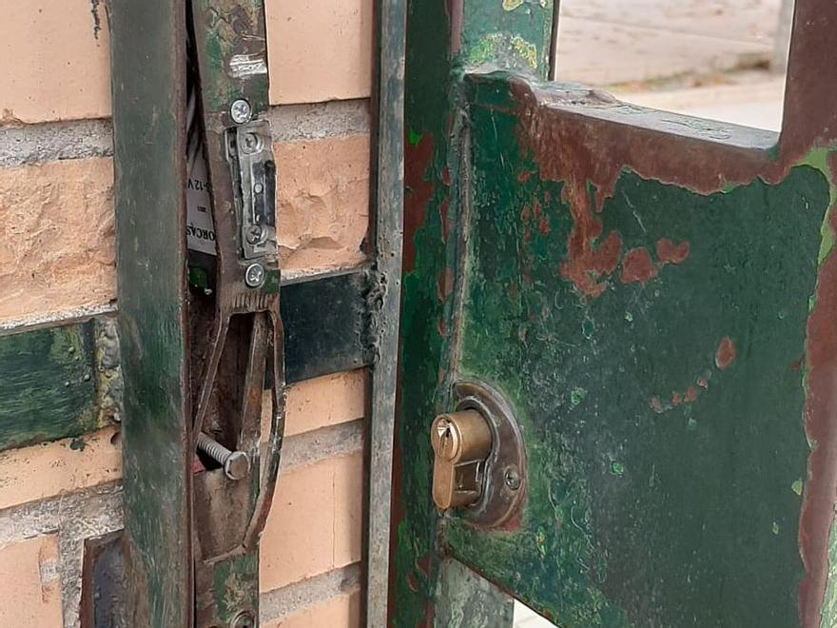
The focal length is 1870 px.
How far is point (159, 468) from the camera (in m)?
0.626
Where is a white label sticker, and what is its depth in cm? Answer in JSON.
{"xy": [200, 208], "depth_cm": 61.9}
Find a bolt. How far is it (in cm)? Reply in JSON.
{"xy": [225, 457], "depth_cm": 63.3}
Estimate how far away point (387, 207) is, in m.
0.701
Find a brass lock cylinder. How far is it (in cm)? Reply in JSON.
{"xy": [459, 458], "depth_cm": 67.1}
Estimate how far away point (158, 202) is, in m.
0.605
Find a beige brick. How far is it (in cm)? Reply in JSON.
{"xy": [322, 202], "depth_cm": 68.4}
